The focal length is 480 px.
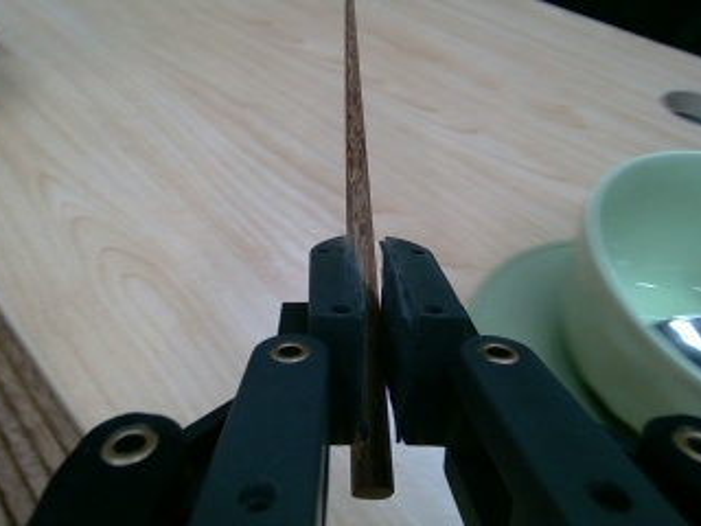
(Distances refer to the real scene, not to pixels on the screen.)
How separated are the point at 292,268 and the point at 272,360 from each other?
0.158m

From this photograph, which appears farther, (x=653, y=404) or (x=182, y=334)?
(x=182, y=334)

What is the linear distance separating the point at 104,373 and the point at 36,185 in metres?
0.133

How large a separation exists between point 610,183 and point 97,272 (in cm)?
21.7

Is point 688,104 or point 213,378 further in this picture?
point 688,104

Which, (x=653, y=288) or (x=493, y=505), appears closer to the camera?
(x=493, y=505)

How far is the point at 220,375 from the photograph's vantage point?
0.188 meters

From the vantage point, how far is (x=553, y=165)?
29.5 cm

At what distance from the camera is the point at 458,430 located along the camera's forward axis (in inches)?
3.01

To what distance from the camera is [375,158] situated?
28.7 centimetres

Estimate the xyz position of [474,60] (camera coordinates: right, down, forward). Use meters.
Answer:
(0.097, -0.160, 0.379)

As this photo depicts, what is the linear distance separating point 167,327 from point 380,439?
0.143 metres

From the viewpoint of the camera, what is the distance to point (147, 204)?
0.813 feet

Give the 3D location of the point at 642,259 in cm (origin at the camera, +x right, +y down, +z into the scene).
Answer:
(12.4, -0.1, 20.7)

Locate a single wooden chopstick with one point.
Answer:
(358,185)

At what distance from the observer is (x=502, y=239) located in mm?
249

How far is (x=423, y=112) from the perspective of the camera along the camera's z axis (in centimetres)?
32.4

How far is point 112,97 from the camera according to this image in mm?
314
